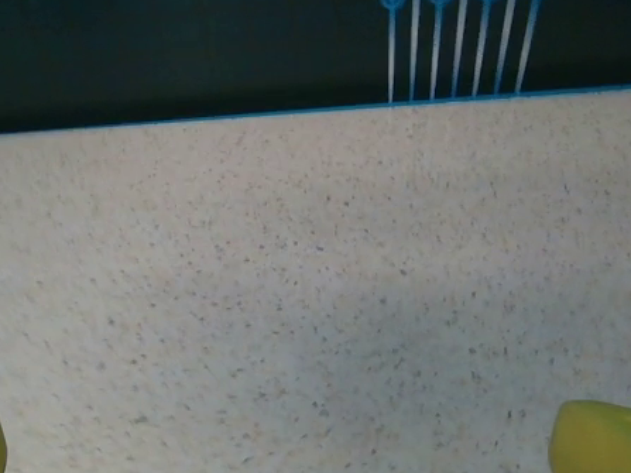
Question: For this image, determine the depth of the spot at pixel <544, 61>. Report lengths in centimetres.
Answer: Depth: 48.5 centimetres.

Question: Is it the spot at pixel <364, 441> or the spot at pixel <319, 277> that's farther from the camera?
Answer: Probably the spot at pixel <319, 277>.

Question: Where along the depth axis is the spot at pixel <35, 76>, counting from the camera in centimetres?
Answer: Maybe 49.0 centimetres.

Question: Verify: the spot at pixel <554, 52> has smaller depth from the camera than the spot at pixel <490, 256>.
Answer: No.

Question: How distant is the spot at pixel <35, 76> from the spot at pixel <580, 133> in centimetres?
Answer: Approximately 47.3 centimetres.

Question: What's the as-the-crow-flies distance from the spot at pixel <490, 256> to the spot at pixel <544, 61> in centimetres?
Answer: About 21.8 centimetres.

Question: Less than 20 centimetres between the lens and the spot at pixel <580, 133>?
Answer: No.

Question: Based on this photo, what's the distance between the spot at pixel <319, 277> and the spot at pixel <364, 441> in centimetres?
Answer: Just about 11.1 centimetres.

